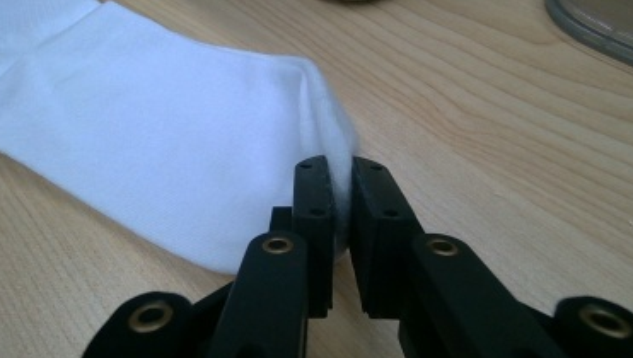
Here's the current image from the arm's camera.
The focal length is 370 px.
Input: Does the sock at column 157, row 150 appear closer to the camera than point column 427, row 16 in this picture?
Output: Yes
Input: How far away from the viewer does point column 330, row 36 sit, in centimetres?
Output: 17.2 centimetres
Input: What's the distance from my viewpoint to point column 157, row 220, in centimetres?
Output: 10.9 centimetres
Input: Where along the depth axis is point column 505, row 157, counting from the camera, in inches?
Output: 5.3 inches
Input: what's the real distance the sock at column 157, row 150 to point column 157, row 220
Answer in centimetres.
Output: 3.1 centimetres
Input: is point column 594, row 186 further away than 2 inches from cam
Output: Yes
